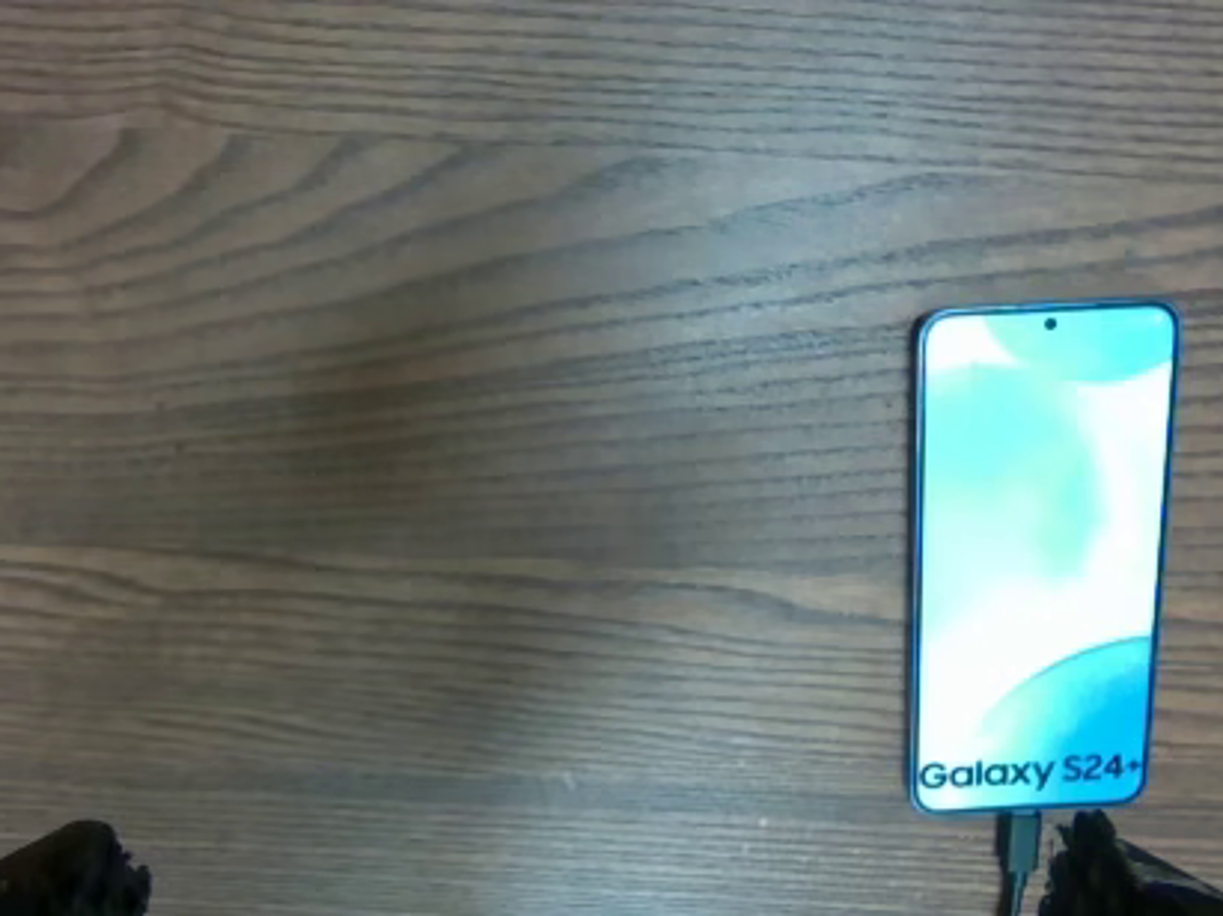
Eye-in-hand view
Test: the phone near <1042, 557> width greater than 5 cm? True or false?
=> True
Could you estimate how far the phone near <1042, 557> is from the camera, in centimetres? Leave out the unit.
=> 28.9
